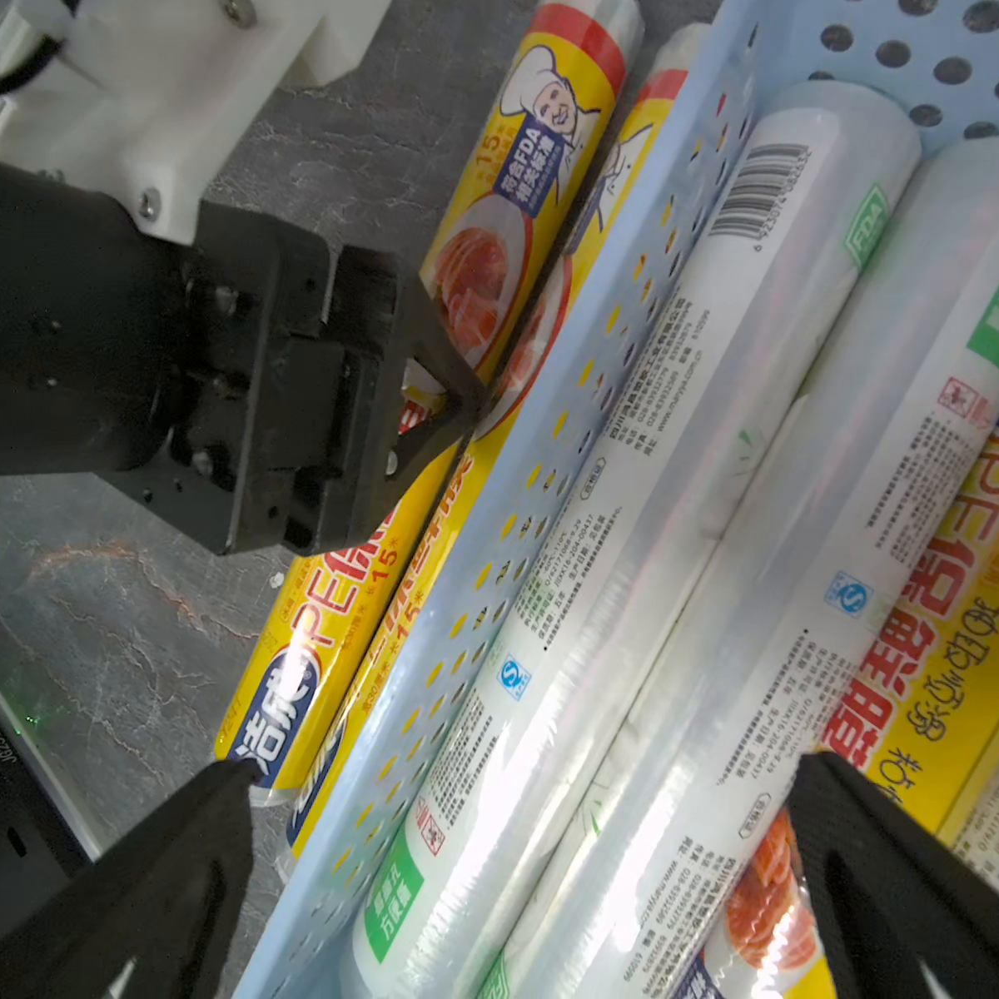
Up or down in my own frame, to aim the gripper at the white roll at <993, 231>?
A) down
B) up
B
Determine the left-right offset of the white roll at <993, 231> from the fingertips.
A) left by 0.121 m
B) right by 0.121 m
B
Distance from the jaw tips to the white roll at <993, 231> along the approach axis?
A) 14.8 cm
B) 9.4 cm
B
